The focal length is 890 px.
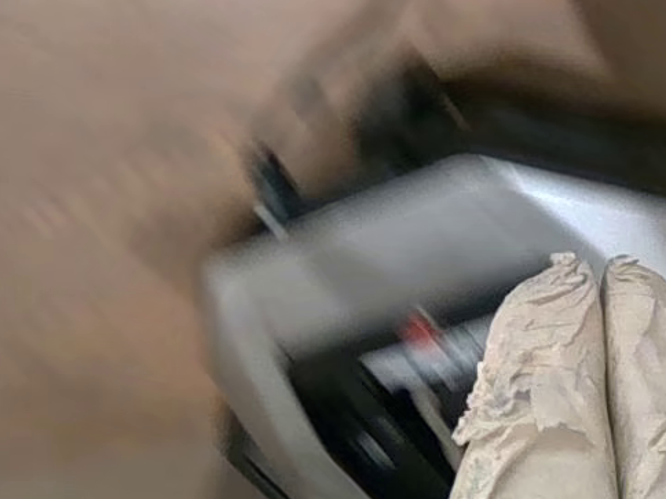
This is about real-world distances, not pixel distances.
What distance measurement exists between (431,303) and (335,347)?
0.10m

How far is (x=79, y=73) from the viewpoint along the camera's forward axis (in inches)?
36.53

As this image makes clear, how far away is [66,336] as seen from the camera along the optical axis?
1.19 m

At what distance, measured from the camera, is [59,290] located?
113.5 centimetres

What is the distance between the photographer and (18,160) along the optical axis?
1.02m

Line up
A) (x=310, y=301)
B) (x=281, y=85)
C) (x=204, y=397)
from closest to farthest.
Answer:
(x=310, y=301), (x=281, y=85), (x=204, y=397)

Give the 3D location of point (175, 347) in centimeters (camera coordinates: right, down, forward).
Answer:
(-18.7, 12.4, 115.0)

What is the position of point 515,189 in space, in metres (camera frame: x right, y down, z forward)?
(0.119, -0.039, 0.573)

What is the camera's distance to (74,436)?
131.3 cm

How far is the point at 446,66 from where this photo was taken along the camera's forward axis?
0.81 m

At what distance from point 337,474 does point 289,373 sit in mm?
133

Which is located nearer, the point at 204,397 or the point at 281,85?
the point at 281,85

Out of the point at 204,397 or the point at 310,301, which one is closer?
the point at 310,301

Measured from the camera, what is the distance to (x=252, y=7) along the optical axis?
2.719ft

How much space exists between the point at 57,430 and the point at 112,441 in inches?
3.44

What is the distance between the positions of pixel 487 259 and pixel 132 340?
25.60 inches

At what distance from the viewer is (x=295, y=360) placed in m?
0.75

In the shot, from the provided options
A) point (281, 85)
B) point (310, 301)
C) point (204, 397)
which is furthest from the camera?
point (204, 397)

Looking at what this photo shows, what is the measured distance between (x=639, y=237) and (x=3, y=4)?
62.9cm

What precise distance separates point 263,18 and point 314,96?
8.2cm

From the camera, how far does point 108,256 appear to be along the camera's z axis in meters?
1.08

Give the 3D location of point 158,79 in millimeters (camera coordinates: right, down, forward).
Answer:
(-156, -157, 906)
